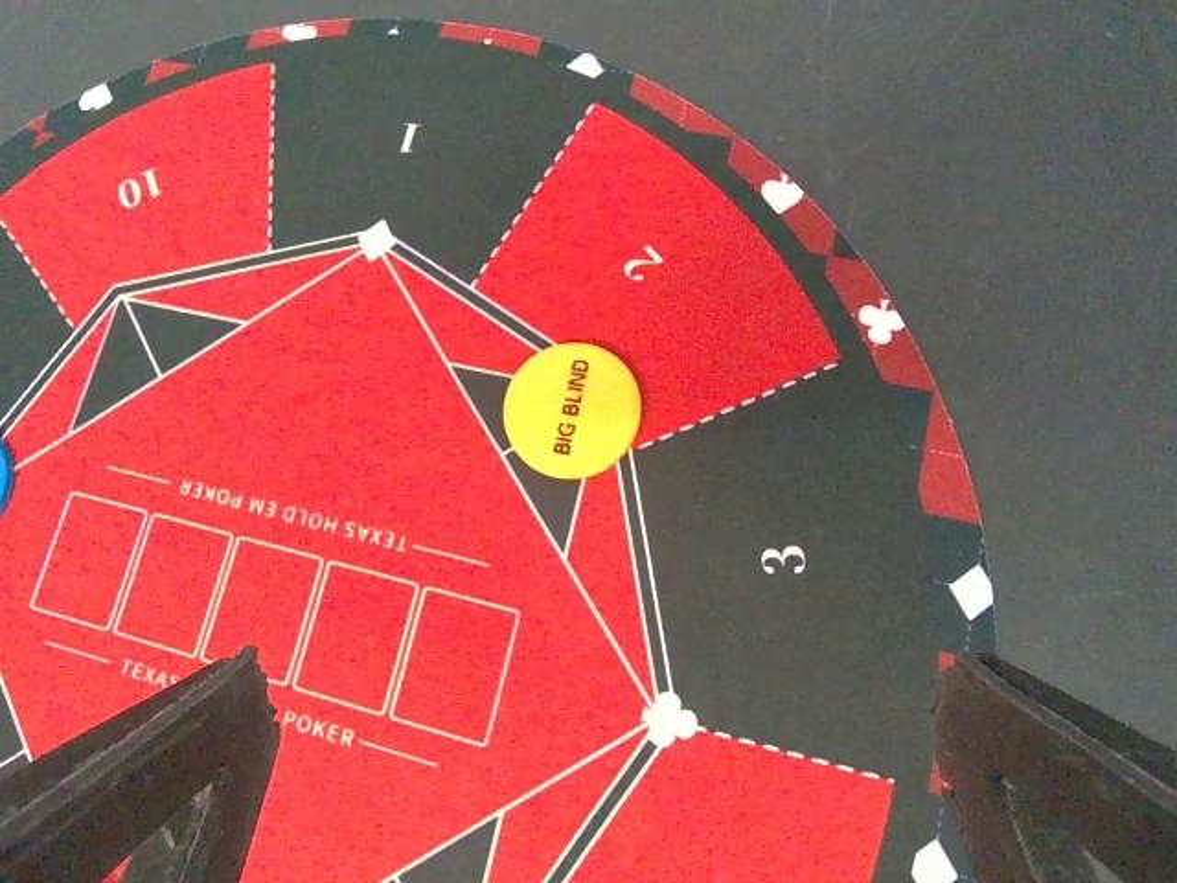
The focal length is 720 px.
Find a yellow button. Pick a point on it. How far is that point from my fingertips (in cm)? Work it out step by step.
Where the fingertips would meet: at (601, 694), depth ~ 9.6 cm
Yellow button: at (574, 400), depth ~ 25.3 cm
Forward = object depth - fingertip depth = 25.3 - 9.6 = 15.7 cm
Right of the fingertips ~ -0.5 cm
Down from the fingertips ~ -4.9 cm
Total distance = sqrt(forward**2 + right**2 + down**2) = sqrt(15.7**2 + (-0.5)**2 + (-4.9)**2) = 16.5 cm
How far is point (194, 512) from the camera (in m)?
0.268
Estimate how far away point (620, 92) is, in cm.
27.9
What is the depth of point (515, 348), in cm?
26.4
